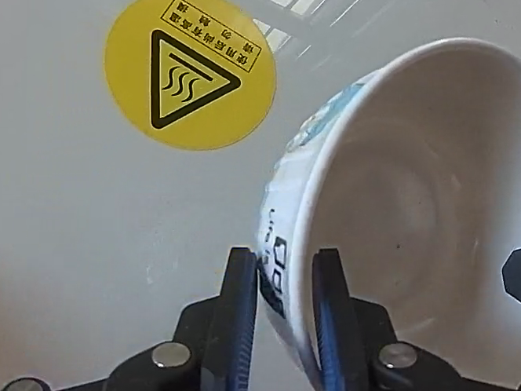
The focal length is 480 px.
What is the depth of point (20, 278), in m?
0.185
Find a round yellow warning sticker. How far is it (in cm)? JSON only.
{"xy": [187, 63], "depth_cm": 25.3}
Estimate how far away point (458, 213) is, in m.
0.165
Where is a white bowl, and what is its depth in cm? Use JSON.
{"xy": [445, 162], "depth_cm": 16.3}
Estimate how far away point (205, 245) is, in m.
0.227
